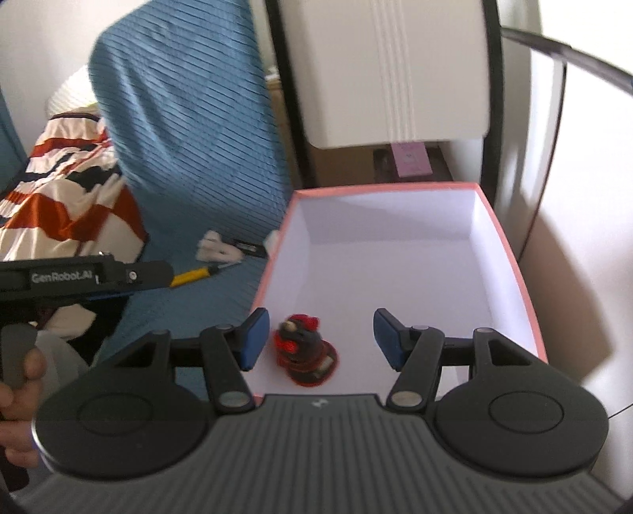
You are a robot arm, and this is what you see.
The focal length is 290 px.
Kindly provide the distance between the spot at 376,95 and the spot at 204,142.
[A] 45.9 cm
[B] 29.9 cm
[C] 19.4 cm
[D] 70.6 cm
[B] 29.9 cm
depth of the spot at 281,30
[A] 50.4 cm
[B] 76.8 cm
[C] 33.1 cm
[C] 33.1 cm
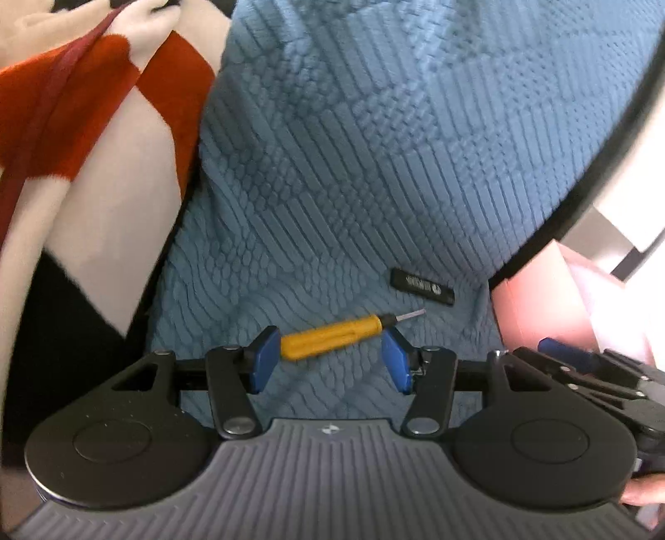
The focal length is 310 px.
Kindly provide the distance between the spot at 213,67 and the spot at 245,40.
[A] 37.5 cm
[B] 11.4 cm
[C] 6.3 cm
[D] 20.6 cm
[C] 6.3 cm
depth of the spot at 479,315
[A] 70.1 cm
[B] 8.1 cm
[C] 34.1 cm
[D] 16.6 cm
[C] 34.1 cm
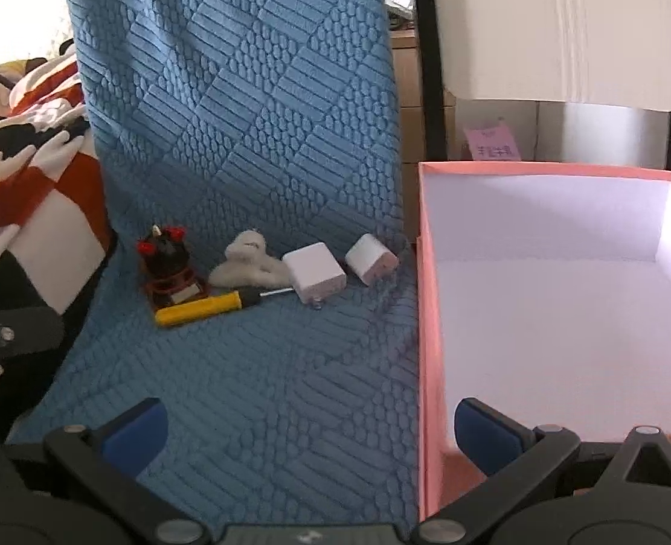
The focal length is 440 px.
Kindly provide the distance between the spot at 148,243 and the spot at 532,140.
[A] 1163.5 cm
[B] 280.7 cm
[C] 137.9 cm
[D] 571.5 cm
[C] 137.9 cm
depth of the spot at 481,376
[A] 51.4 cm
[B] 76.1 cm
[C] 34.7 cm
[C] 34.7 cm
